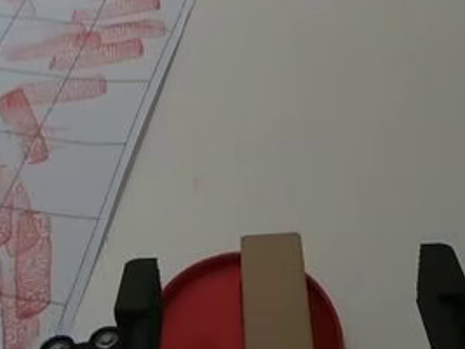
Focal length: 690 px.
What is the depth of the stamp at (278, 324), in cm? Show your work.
Real size: about 1.8 cm
Edge pixels: (245, 326), (311, 323)
Size in pixels = sqrt((311 - 245)^2 + (326 - 323)^2) = 66 px
Distance = focal length * real size / size in pixels = 690 * 1.8 / 66 = 18.8 cm
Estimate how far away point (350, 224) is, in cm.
25.0
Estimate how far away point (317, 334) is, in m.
0.220
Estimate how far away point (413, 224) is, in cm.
24.9
